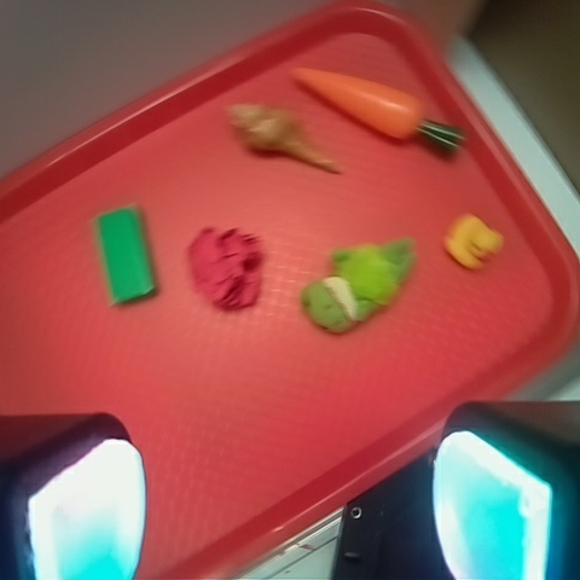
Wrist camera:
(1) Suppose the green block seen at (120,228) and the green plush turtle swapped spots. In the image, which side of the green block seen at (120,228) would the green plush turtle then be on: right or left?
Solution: left
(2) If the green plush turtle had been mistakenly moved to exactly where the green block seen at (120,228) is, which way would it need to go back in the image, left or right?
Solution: right
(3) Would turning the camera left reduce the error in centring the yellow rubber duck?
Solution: no
